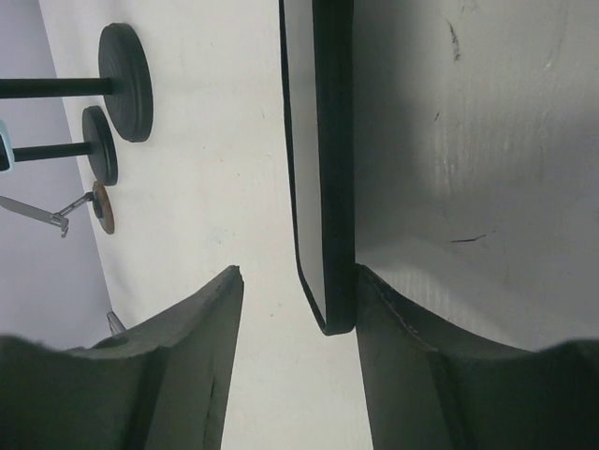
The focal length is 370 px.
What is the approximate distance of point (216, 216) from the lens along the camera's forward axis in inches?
11.62

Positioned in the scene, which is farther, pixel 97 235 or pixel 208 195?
pixel 97 235

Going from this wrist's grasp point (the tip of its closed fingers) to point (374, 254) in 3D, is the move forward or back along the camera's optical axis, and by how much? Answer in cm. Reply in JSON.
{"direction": "forward", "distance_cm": 2.3}

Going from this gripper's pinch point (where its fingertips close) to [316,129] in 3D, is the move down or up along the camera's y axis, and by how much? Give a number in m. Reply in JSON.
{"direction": "up", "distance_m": 0.049}

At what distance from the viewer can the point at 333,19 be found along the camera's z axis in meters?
0.106

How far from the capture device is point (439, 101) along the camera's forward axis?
131mm

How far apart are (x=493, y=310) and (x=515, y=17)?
9.7cm

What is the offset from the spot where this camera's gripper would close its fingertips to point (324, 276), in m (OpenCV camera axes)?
(0.010, -0.001, -0.020)

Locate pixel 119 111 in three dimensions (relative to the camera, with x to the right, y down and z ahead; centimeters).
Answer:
(-18.4, -12.0, 36.8)

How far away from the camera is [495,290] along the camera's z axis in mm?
131

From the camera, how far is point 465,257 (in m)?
0.137

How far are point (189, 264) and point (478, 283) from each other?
295 mm

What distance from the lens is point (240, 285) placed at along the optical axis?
0.148m

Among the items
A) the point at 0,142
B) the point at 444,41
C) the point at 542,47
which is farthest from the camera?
the point at 0,142

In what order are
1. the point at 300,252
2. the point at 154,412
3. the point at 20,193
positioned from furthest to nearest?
1. the point at 20,193
2. the point at 300,252
3. the point at 154,412

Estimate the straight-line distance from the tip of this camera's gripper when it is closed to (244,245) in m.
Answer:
0.127

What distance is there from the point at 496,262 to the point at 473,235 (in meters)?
0.012

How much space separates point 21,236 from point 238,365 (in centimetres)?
69.1

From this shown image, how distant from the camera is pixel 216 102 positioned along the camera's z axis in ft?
0.829

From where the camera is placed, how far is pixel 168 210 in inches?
15.05

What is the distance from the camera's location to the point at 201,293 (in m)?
0.111

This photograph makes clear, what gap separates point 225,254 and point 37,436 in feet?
0.855

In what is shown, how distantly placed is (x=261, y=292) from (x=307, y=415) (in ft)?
0.305

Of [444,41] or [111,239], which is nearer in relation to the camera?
[444,41]

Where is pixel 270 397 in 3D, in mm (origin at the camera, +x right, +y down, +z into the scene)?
(-25, 138, 298)

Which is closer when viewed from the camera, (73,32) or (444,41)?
(444,41)

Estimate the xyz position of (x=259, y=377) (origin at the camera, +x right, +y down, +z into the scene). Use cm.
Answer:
(-3.4, 12.3, 30.4)
